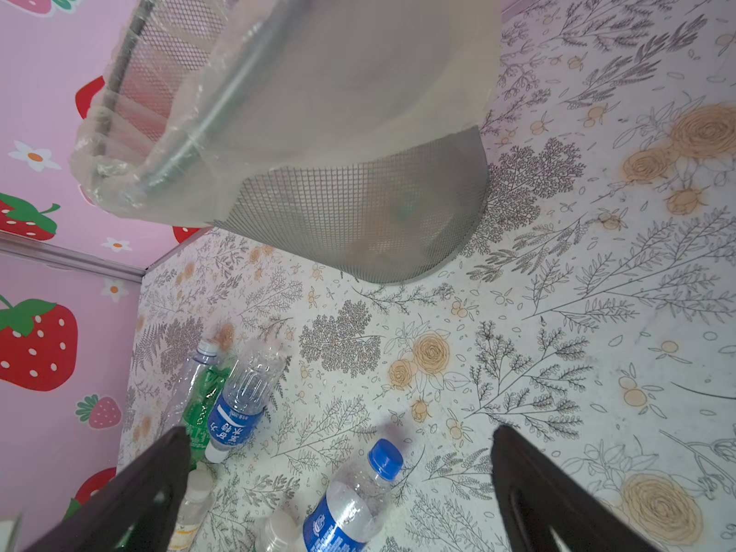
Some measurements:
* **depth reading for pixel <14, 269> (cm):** 60.5
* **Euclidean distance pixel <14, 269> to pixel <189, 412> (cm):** 56.7
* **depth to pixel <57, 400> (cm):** 60.9
